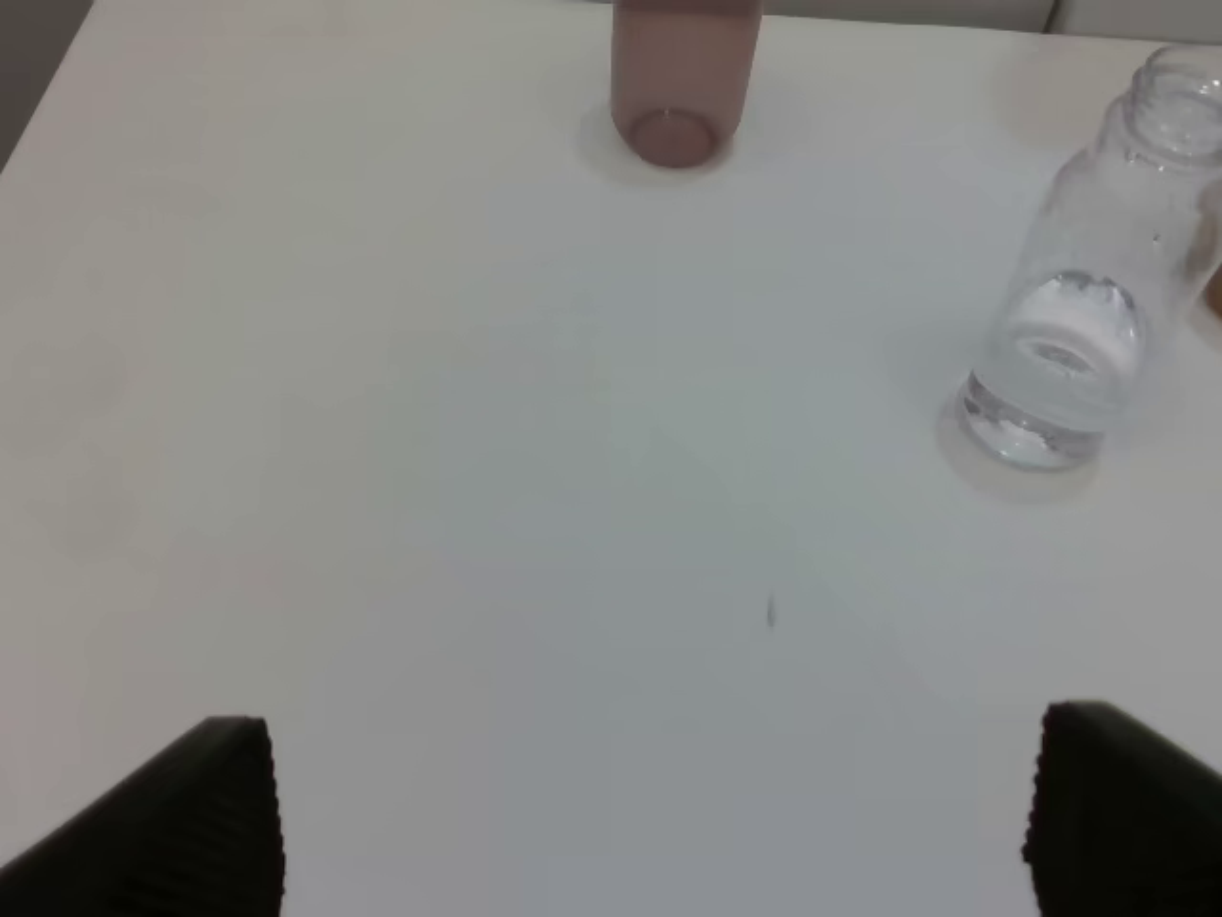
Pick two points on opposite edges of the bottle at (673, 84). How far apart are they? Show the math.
True size ≈ 6.3 cm
Endpoints: (611, 84), (747, 84)
Size in pixels = 747 − 611 = 136 px
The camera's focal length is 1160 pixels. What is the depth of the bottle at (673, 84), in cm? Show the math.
Depth = focal length × true size / size in pixels = 1160 × 6.3 / 136 = 53.7 cm
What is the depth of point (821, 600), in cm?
40.8
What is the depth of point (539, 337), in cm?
48.3
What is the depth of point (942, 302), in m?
0.509
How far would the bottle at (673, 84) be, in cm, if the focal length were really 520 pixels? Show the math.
Depth = focal length × true size / size in pixels = 520 × 6.3 / 136 = 24.1 cm
